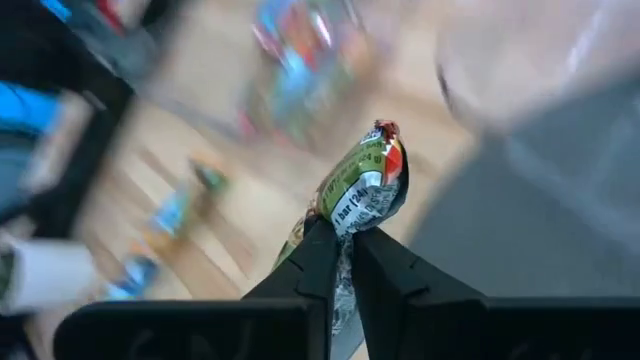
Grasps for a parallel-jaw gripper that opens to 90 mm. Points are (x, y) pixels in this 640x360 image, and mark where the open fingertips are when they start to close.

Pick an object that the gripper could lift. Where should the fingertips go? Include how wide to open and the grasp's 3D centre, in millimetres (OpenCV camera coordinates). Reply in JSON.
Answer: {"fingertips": [[190, 178], [194, 245]], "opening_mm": 72, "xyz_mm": [-133, 32, 340]}

